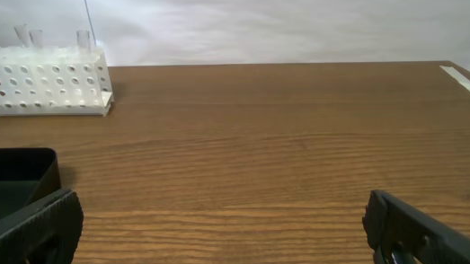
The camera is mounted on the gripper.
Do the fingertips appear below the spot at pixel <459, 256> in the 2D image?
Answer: No
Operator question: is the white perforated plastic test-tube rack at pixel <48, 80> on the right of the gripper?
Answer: No
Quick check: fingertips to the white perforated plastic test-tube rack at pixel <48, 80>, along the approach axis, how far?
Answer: 32.6 centimeters
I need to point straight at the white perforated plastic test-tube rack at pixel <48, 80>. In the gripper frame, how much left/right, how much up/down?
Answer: 26.1 centimeters to the left, then 8.1 centimeters down
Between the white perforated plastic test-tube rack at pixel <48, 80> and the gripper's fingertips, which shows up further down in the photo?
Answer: The gripper's fingertips
